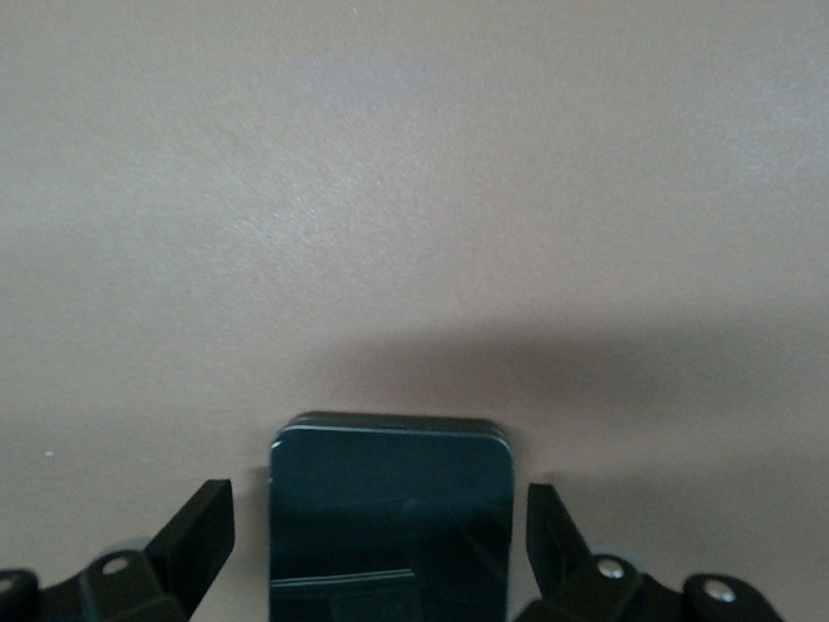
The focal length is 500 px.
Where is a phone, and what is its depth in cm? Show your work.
Location: (393, 506)
Edges: (270, 517), (512, 517)
Span in the image = 512 - 270 = 242 px
Actual span ≈ 7.2 cm
Depth = focal length × actual span / span in the image = 500 × 7.2 / 242 = 14.9 cm
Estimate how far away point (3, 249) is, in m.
0.17
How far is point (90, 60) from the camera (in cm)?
16.1
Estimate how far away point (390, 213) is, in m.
0.16
